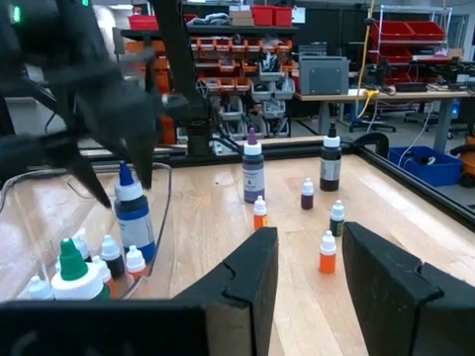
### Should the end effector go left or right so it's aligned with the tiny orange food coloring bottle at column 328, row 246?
right

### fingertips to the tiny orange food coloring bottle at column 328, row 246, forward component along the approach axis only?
21 centimeters

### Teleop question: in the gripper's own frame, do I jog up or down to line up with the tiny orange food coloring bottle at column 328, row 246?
down

